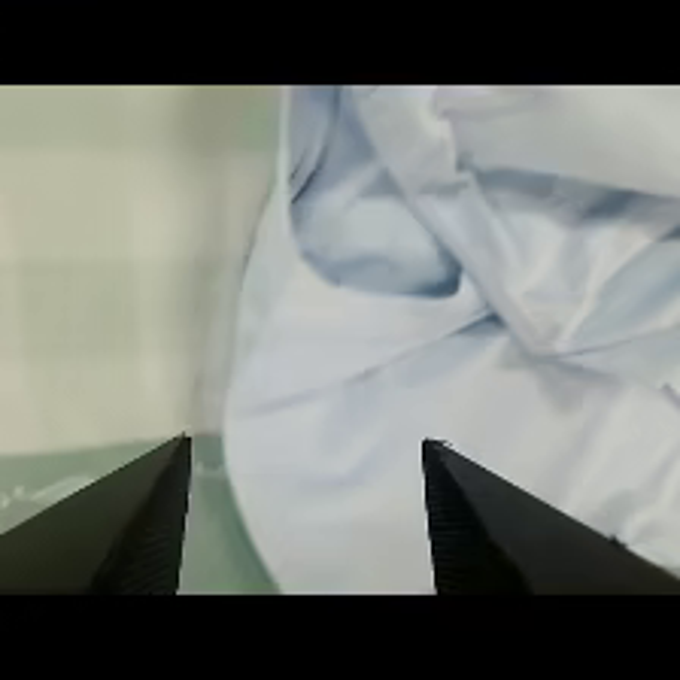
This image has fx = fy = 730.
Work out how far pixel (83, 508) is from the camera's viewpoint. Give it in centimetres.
About 9.2 cm.
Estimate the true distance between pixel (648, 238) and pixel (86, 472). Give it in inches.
About 10.8 in.
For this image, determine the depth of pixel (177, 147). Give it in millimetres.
About 251 mm.
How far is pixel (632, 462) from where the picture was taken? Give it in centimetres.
About 40.3 cm.
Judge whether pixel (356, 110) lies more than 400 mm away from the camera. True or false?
False.
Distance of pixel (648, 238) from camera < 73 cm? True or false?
True.
